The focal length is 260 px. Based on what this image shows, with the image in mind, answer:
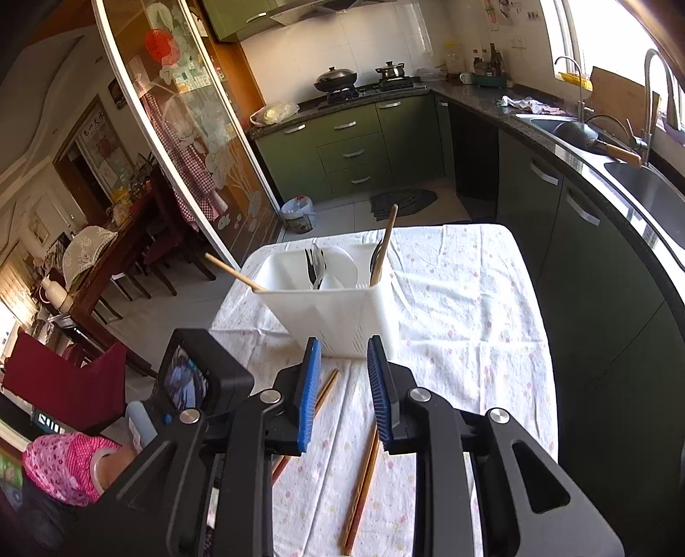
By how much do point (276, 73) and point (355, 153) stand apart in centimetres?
105.4

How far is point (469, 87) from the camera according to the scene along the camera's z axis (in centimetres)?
116.1

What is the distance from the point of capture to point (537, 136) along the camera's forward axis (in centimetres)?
51.8

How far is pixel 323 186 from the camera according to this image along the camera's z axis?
1.92 m

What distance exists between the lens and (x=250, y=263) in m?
0.61

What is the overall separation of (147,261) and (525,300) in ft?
7.36

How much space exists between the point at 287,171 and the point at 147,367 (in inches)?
66.97

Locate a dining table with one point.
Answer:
(107, 265)

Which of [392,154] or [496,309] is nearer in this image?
[496,309]

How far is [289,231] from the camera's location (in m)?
2.05

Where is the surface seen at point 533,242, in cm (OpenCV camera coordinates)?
(65.0, -13.5, 70.7)

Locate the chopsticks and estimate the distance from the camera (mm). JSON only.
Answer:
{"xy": [364, 480], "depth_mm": 244}

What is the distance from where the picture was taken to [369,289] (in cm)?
23.3

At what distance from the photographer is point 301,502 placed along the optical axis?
0.24m

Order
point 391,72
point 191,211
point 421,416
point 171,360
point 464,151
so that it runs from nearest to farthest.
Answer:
1. point 421,416
2. point 171,360
3. point 191,211
4. point 464,151
5. point 391,72

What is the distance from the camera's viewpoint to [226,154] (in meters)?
1.35

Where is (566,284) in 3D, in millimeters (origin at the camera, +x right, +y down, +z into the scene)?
(627, 5, 533)

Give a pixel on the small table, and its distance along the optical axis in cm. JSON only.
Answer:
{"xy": [471, 300], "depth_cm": 36.6}

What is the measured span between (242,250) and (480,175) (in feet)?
4.34

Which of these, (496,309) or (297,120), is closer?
(496,309)
